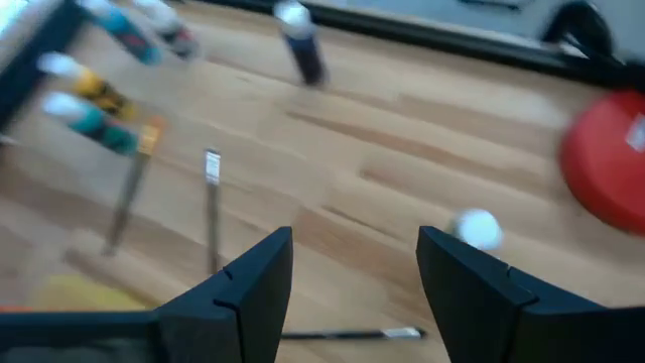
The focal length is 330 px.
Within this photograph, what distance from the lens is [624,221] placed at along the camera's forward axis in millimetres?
293

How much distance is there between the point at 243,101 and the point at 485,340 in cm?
41.4

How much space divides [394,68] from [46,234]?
48.9 centimetres

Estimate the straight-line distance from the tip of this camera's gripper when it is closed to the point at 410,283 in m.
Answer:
0.233

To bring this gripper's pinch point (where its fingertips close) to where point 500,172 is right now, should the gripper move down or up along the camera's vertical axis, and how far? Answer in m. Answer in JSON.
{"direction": "up", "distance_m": 0.028}

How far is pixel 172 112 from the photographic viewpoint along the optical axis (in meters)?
0.444

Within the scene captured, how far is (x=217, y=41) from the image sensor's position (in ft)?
1.557

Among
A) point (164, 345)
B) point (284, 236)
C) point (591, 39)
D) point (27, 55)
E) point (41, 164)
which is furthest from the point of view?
point (27, 55)

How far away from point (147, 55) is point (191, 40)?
0.080 m

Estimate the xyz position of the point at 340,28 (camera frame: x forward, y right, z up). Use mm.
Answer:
(440, 15, 208)

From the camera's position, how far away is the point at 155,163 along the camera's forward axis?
1.374 ft

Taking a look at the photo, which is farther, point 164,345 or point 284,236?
point 284,236

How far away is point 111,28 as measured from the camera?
42.1cm

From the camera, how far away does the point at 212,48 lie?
1.547 feet

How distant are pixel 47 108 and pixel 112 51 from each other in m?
0.210

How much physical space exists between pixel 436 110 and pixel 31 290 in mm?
527

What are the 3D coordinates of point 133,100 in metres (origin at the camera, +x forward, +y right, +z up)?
(0.465, -0.282, 0.118)

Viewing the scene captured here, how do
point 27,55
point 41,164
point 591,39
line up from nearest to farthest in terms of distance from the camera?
point 591,39 → point 41,164 → point 27,55

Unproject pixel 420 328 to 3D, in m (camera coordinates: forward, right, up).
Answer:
(0.302, 0.085, -0.136)

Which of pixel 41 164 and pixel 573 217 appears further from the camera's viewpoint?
pixel 41 164

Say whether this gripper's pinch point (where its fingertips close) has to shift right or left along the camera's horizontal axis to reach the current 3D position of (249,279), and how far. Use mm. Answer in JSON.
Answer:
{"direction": "left", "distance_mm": 27}

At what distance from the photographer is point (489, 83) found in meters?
0.377

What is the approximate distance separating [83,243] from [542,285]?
482mm

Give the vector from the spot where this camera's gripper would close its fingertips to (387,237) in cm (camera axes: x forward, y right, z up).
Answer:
(22.7, 5.0, -3.8)

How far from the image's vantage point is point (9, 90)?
19.62 inches

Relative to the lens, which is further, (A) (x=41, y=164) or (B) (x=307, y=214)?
(A) (x=41, y=164)

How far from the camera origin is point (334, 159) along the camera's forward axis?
0.377m
